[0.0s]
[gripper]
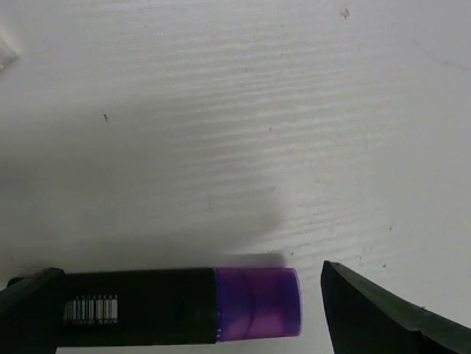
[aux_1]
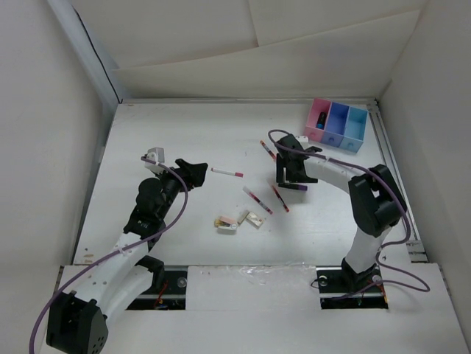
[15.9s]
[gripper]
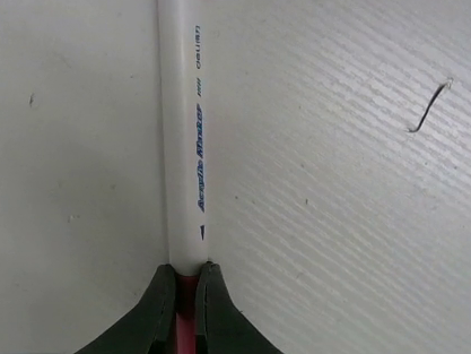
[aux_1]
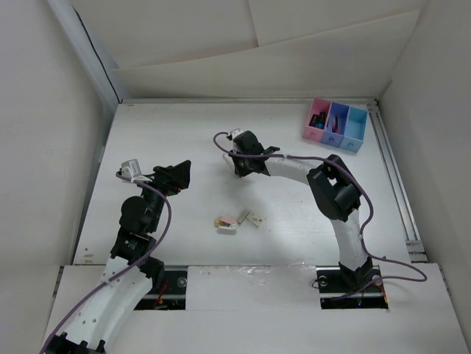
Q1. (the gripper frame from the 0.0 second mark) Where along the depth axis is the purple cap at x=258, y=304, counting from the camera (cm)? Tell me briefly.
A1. Roughly 15.9 cm from the viewpoint.

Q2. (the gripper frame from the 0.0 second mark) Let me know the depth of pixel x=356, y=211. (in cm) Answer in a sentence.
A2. It's 17.6 cm away.

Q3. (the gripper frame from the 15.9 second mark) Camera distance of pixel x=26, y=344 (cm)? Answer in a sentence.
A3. It's 15.5 cm away.

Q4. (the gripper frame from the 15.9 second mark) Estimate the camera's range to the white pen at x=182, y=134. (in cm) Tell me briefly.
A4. About 13.7 cm from the camera.

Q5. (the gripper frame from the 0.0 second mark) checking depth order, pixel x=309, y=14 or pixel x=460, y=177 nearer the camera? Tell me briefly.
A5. Closer: pixel x=309, y=14

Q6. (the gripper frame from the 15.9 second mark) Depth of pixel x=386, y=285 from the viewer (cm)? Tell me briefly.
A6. About 14.6 cm.

